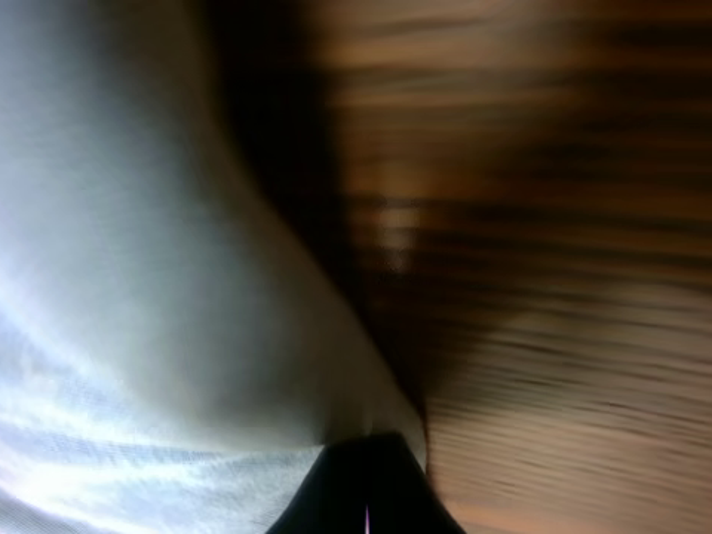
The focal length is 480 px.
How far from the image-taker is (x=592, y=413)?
73 mm

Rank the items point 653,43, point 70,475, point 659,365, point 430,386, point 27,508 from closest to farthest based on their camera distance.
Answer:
point 653,43 < point 659,365 < point 430,386 < point 70,475 < point 27,508

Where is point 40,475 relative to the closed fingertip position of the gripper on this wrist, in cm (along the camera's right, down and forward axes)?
(-9.0, 2.4, 4.1)

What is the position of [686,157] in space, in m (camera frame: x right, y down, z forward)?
(0.033, -0.011, 0.047)

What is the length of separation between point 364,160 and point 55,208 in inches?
1.91

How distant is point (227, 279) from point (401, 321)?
0.028m

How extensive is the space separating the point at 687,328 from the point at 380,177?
0.043 meters

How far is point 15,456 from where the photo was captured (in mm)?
135

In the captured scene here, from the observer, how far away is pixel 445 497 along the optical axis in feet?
0.344

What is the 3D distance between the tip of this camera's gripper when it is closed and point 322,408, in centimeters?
1.9

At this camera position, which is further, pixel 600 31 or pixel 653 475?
pixel 653 475

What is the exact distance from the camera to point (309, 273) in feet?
0.246

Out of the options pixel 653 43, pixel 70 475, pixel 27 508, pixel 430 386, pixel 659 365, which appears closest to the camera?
pixel 653 43

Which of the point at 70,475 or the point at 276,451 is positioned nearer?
the point at 276,451

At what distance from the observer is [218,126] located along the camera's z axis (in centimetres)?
6.5

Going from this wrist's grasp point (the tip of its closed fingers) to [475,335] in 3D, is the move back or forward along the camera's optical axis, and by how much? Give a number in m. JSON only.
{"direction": "back", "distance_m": 0.022}

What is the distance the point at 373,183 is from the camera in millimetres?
63

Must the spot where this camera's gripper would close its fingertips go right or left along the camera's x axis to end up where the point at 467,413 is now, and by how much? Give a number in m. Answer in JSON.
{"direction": "right", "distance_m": 0.018}

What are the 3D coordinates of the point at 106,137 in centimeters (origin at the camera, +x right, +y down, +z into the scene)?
(-3.4, -1.7, 6.5)

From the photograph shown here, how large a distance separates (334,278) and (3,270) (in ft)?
0.195

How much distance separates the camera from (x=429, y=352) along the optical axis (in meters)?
0.078

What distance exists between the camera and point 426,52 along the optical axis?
0.050 metres

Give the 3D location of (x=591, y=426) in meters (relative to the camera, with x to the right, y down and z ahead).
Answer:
(0.037, 0.025, 0.075)

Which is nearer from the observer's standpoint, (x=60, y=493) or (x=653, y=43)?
(x=653, y=43)

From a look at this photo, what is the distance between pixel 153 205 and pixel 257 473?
5.9 centimetres

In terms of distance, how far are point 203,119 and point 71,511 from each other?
0.138 metres

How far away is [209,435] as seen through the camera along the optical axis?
92 millimetres
